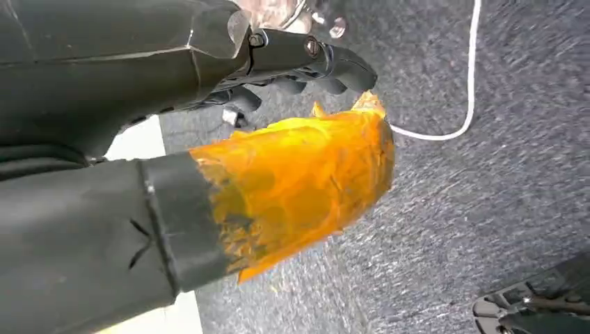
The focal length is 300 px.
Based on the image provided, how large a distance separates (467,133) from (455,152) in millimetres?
36

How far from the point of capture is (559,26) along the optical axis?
0.424 metres

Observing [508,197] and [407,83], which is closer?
[508,197]

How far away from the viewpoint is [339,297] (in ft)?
2.269

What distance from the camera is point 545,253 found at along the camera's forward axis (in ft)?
1.410

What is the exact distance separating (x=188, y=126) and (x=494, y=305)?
1098 mm

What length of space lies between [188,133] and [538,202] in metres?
1.099

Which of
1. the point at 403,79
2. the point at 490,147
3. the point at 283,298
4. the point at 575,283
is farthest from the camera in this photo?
the point at 283,298

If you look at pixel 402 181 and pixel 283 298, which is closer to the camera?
pixel 402 181

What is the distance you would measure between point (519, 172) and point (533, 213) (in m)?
0.065

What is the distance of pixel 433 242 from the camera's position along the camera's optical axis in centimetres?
54.4

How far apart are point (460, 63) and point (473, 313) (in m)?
0.424

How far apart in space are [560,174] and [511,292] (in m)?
0.186

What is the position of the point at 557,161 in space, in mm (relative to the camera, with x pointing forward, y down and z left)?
(422, -10, -369)

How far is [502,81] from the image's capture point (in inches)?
18.55

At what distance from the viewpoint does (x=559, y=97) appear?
42.2 centimetres

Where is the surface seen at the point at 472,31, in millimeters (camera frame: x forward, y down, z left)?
(436, -203, -255)

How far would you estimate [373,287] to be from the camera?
630 mm

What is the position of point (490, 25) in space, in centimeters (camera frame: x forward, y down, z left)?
(48.5, -23.6, -31.3)

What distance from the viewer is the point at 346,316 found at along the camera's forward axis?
67.9 centimetres

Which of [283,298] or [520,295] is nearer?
[520,295]

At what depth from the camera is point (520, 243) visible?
45.1 centimetres

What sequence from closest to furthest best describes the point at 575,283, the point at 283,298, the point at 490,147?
the point at 575,283 → the point at 490,147 → the point at 283,298
